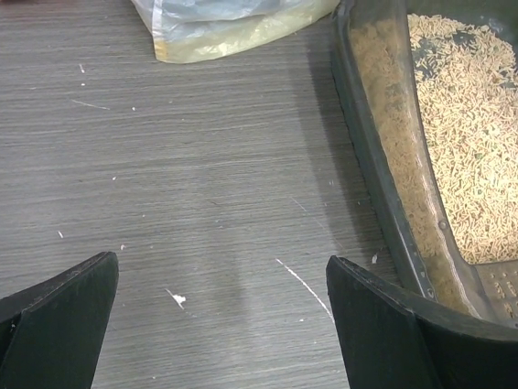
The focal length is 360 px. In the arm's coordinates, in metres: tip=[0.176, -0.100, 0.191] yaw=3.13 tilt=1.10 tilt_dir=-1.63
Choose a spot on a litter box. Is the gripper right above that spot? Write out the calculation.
Litter box: pixel (432, 267)
Where the gripper would land: (202, 282)
Gap right in the image ~ 0.170 m
Gap up in the image ~ 0.009 m
Image right, in the arm's axes = (cos(yaw), sin(yaw)) = (cos(3.13), sin(3.13)) = (-1.000, 0.012)
Image up, in the arm's axes = (-sin(yaw), cos(yaw)) = (-0.012, -1.000)
Move = gap right * image right + gap up * image up = 0.170 * (-1.000, 0.012) + 0.009 * (-0.012, -1.000) = (-0.170, -0.007) m
New position = tip + move = (0.176, -0.100) + (-0.170, -0.007) = (0.006, -0.107) m
Distance to move = sqrt((-0.170)**2 + (-0.007)**2) = 0.170 m
Lined up (within 0.02 m)? 0.170 >= 0.02, so no
